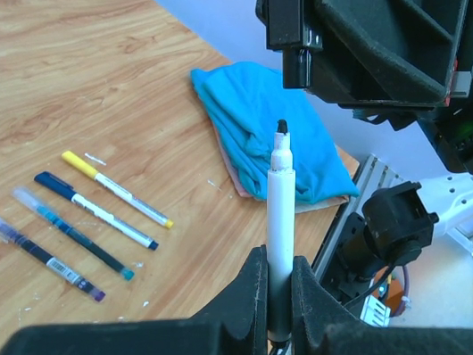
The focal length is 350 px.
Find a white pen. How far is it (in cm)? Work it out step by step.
Location: (50, 181)
Opposite edges: (38, 174), (157, 245)
Apparent span = √((157 − 38)² + (245 − 174)²) = 139 px
Physical span ≈ 13.9 cm
Distance from the camera = focal length × physical span ÷ apparent span = 350 × 13.9 ÷ 139 = 35.0 cm
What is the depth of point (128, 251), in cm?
36.6
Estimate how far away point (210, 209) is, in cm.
45.1
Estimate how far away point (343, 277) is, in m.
0.486
